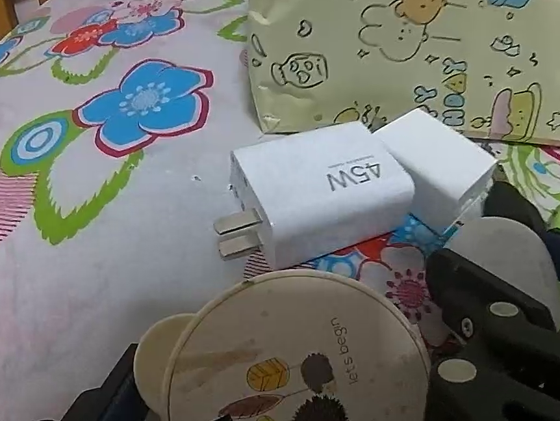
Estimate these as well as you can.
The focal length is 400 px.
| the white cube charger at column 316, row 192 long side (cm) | 7.3 |
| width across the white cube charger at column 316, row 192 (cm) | 4.7 |
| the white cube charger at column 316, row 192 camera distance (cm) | 13.3 |
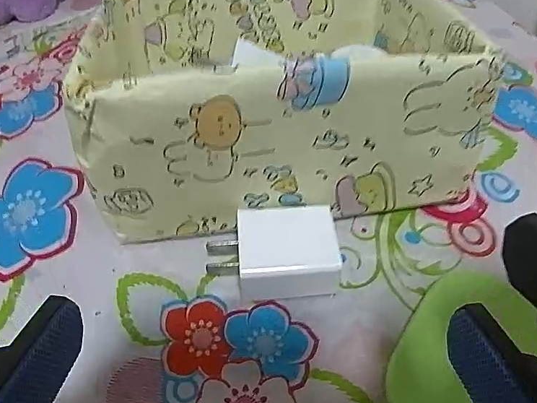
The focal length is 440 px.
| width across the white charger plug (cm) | 4.2 |
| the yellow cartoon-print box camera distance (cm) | 17.4 |
